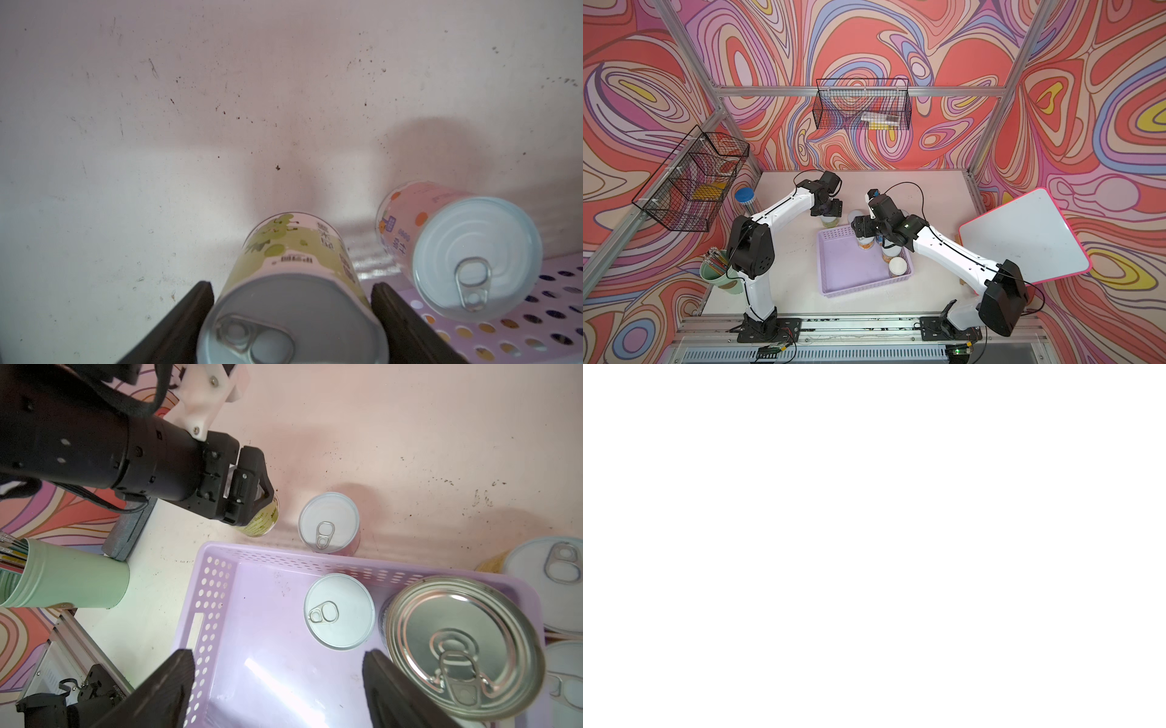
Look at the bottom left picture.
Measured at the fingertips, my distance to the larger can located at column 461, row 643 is 0.14 meters.
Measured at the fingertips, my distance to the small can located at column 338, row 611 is 0.14 meters.
